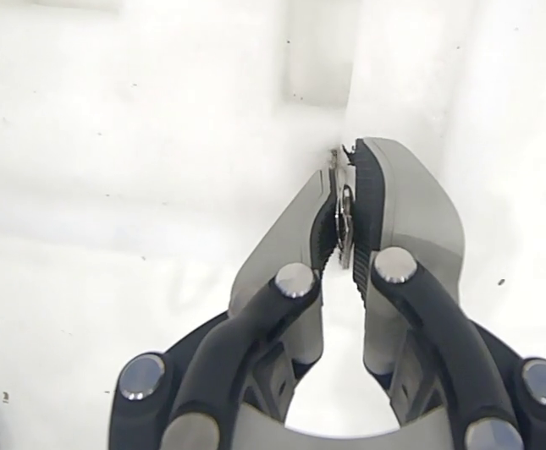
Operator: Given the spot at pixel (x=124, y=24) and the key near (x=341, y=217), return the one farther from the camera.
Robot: The farther one is the spot at pixel (x=124, y=24).
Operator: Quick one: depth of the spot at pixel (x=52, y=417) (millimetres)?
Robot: Somewhere near 303 mm.
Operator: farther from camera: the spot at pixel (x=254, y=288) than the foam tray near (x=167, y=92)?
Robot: No
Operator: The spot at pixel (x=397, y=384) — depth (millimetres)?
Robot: 91 mm, roughly.
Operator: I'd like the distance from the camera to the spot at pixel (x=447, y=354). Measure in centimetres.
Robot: I'd say 6.8 cm.
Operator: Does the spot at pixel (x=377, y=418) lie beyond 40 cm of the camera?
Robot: No
